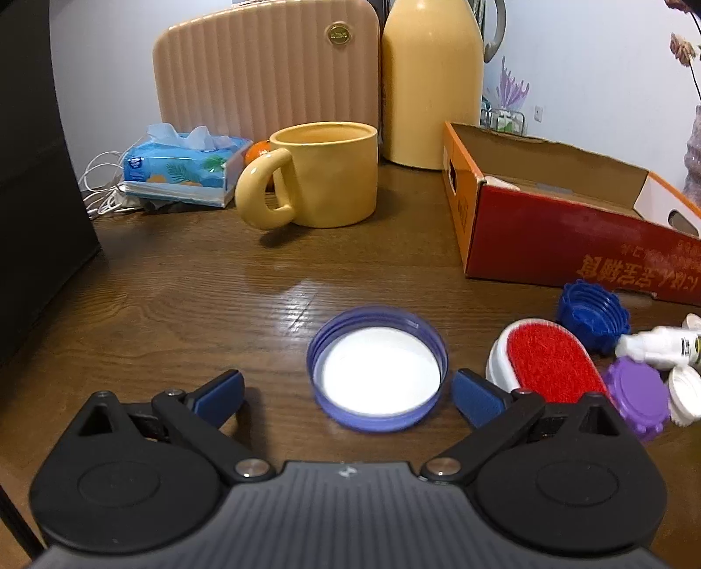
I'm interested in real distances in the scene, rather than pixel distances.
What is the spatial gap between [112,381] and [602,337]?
0.29 meters

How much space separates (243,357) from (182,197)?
0.757 feet

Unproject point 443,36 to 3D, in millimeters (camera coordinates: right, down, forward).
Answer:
(113, -308, 292)

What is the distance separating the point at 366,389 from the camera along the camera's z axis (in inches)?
6.02

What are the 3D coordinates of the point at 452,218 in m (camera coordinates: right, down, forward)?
(0.096, -0.068, 0.288)

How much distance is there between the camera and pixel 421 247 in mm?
255

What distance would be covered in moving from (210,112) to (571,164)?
48.2cm

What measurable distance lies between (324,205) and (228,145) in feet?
0.51

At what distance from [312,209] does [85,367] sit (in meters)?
0.22

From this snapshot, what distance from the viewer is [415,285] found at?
0.22 m

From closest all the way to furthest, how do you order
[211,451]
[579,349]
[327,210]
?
[211,451], [579,349], [327,210]

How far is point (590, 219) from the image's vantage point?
0.549 ft

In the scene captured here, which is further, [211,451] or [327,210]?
[327,210]

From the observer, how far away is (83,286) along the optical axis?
23.0 cm

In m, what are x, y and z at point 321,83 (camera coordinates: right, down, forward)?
(-0.033, -0.252, 0.337)

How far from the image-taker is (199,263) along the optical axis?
9.75 inches

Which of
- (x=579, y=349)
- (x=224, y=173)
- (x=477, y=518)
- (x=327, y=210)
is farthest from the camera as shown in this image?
(x=224, y=173)

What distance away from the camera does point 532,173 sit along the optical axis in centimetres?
35.9

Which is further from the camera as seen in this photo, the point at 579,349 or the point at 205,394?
the point at 579,349

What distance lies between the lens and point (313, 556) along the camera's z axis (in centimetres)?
3.7

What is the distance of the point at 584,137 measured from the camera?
3.390ft

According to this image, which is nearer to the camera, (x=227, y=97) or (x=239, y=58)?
(x=239, y=58)
